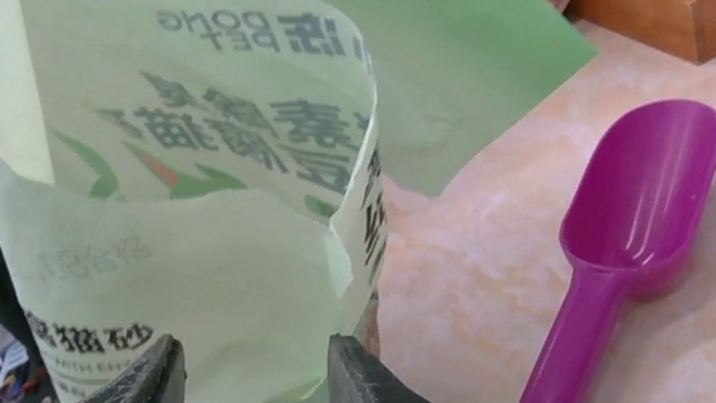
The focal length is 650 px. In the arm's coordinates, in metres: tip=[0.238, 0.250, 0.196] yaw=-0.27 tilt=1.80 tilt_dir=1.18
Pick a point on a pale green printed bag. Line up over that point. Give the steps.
Pale green printed bag: pixel (157, 84)
Going straight down, the gripper lands: below the picture
Offset right in the picture ≈ -0.007 m
Offset up in the picture ≈ 0.058 m
Picture right, in the arm's axes = (cos(yaw), sin(yaw)) = (cos(-0.27), sin(-0.27)) = (0.964, -0.267)
Picture up, in the arm's axes = (-sin(yaw), cos(yaw)) = (0.267, 0.964)
Move = offset right × picture right + offset up × picture up = -0.007 × (0.964, -0.267) + 0.058 × (0.267, 0.964) = (0.009, 0.058) m
Target = tip + move = (0.238, 0.250) + (0.009, 0.058) = (0.247, 0.308) m
Distance to move = √(0.009² + 0.058²) = 0.059 m
Lined up before the move (within 0.02 m)? 0.059 ≥ 0.02, so no
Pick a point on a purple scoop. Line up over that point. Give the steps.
Purple scoop: pixel (630, 225)
Going straight down, the gripper lands: below the picture
Offset right in the picture ≈ 0.140 m
Offset up in the picture ≈ 0.176 m
Picture right, in the arm's axes = (cos(yaw), sin(yaw)) = (cos(-0.27), sin(-0.27)) = (0.964, -0.267)
Picture up, in the arm's axes = (-sin(yaw), cos(yaw)) = (0.267, 0.964)
Move = offset right × picture right + offset up × picture up = 0.140 × (0.964, -0.267) + 0.176 × (0.267, 0.964) = (0.182, 0.132) m
Target = tip + move = (0.238, 0.250) + (0.182, 0.132) = (0.420, 0.382) m
Distance to move = √(0.182² + 0.132²) = 0.225 m
Lined up before the move (within 0.02 m)? 0.225 ≥ 0.02, so no
